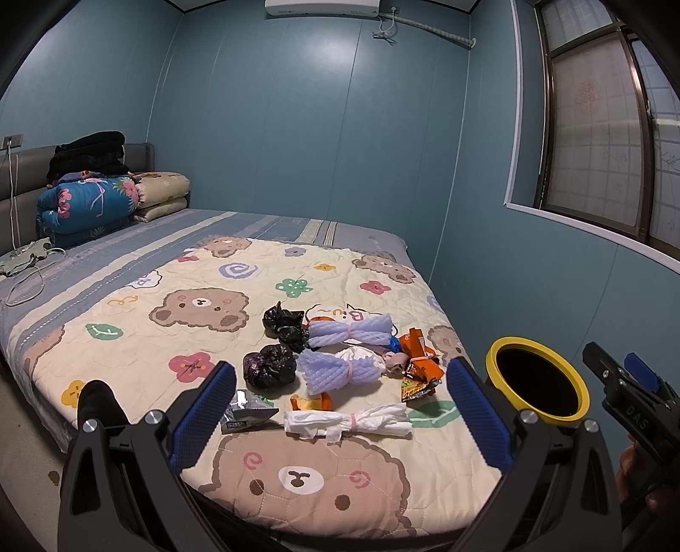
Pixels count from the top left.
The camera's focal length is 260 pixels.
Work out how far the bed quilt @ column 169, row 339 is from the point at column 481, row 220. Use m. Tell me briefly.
1.42 m or so.
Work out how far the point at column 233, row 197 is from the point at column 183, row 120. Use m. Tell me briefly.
0.92 m or so.
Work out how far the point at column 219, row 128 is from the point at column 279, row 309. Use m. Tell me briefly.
1.95 m or so.
